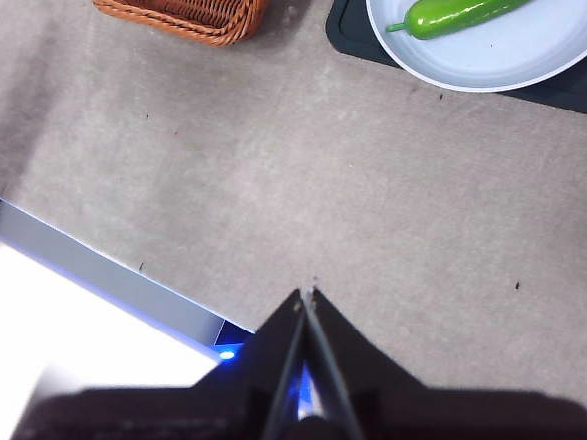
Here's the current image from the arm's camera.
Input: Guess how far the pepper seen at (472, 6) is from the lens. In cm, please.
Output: 34.2 centimetres.
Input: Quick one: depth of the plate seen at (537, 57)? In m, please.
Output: 0.344 metres.
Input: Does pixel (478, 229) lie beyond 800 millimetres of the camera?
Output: No.
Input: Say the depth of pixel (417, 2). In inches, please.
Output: 14.1 inches.
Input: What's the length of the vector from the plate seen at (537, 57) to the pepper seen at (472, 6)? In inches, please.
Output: 2.5 inches.
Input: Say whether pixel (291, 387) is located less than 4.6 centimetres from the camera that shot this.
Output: No.
